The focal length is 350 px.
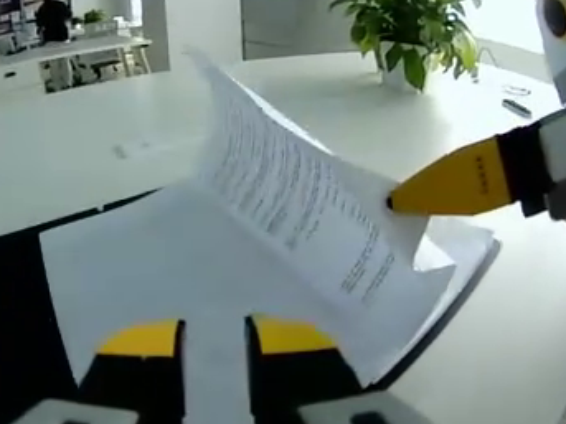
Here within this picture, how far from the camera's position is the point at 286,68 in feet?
3.415

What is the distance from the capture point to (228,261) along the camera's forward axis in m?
0.285

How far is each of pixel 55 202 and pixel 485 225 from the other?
507mm

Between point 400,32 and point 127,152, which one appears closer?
point 127,152

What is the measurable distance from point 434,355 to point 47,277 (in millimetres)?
320

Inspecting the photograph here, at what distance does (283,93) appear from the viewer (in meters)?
0.774

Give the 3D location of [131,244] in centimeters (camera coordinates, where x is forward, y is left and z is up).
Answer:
(29.9, 13.8, -3.3)

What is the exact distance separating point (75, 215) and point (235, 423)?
0.932 feet

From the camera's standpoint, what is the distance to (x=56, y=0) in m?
2.998

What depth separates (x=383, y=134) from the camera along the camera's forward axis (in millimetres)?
573

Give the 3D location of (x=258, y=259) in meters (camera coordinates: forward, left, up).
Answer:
(0.288, 0.020, -0.040)

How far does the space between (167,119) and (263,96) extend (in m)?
0.242

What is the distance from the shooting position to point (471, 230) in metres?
0.320

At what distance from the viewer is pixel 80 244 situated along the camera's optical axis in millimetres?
292

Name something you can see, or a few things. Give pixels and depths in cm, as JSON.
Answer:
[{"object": "potted plant", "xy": [408, 30], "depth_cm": 71.3}]

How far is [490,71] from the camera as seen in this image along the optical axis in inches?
54.18

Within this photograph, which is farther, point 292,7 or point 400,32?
point 292,7

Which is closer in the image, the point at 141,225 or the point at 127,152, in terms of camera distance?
the point at 141,225
